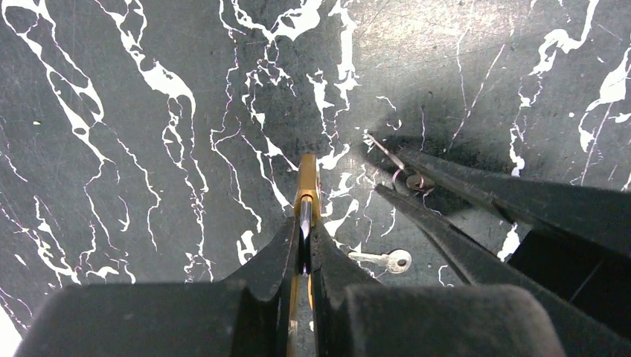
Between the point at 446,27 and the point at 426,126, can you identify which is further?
the point at 426,126

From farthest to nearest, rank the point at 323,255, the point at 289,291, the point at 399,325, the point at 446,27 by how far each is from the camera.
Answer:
the point at 446,27 → the point at 323,255 → the point at 289,291 → the point at 399,325

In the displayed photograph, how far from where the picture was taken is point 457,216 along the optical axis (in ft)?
0.68

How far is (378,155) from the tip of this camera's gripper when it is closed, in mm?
69

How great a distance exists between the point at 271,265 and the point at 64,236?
21.3 centimetres

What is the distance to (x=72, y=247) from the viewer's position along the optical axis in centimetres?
22.7

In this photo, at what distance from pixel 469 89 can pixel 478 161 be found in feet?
0.14

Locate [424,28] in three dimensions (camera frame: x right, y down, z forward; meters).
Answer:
(0.059, -0.078, 0.163)

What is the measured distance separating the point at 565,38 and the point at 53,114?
0.936ft

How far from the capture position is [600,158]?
0.618ft

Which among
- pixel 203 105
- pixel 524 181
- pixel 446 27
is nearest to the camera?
pixel 524 181

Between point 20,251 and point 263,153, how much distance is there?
0.648 feet

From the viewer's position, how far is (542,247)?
14.3 cm

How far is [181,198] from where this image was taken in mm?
208

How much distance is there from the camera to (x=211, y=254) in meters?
0.23

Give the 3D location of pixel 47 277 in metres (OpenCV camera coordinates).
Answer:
(-0.198, 0.072, 0.239)

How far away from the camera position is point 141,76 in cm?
17.7

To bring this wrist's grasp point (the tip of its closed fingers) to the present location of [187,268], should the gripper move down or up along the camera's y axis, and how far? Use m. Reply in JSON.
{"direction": "down", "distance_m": 0.045}

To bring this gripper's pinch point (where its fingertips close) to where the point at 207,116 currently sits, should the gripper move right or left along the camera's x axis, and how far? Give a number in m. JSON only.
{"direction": "left", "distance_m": 0.057}

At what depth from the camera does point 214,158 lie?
195mm

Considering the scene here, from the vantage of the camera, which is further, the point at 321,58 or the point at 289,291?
the point at 321,58

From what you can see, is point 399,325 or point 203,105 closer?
point 399,325

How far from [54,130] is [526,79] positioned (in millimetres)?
272

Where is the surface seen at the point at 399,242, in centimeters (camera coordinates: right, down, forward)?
(6.1, 4.1, 21.7)

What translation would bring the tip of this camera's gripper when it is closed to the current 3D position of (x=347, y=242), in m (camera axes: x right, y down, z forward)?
(0.028, 0.024, 0.068)

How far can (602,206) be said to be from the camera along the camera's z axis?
101 millimetres

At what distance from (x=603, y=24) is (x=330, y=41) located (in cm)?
13.7
